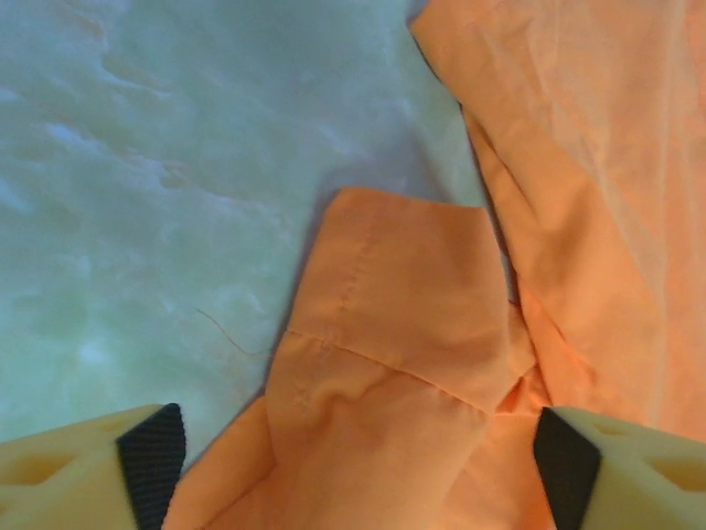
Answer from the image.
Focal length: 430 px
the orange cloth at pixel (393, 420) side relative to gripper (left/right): Right
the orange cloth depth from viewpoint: 137 mm
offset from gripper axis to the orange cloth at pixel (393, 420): 11 mm to the right and 37 mm down
